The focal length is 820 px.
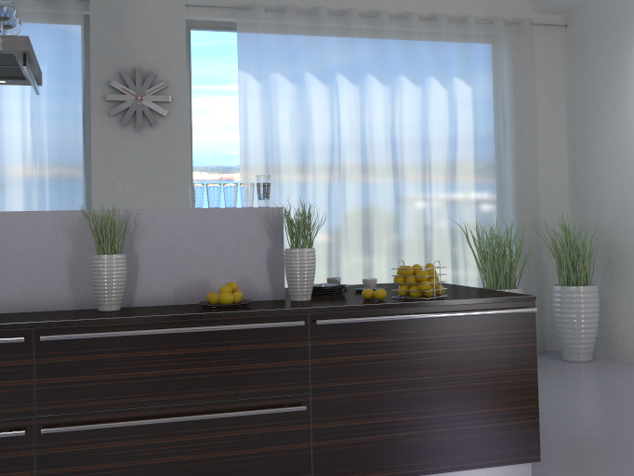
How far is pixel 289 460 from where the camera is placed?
3.53 metres

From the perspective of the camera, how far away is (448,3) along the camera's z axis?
7.47 meters

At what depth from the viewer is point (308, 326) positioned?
11.6 ft

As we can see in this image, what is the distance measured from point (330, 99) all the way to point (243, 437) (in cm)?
415

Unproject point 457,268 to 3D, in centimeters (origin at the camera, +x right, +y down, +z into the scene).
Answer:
(127, 27, 743)

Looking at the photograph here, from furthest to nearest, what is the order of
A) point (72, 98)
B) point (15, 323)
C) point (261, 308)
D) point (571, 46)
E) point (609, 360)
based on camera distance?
point (571, 46) > point (609, 360) > point (72, 98) > point (261, 308) > point (15, 323)

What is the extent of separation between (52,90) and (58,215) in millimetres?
3156

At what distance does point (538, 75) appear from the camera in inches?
303

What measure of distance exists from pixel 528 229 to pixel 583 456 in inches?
142

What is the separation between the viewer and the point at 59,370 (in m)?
3.30

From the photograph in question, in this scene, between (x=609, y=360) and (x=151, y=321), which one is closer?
(x=151, y=321)

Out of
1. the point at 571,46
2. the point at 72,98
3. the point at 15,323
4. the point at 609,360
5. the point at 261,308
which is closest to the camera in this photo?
the point at 15,323

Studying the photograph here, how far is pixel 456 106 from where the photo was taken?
7.46 m

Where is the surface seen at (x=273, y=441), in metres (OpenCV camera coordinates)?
(-0.18, 0.85, 3.51)

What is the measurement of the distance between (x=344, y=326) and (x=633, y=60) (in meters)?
4.44

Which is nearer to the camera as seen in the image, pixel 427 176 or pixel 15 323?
pixel 15 323

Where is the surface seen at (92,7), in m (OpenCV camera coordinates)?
(-1.78, -1.83, 6.54)

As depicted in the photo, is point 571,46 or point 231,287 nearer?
point 231,287

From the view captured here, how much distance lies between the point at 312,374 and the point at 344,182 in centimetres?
378

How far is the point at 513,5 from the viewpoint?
7.64 m

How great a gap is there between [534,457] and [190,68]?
453cm

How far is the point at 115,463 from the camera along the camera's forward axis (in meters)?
3.35

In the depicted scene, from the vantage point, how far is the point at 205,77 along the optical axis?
705 cm
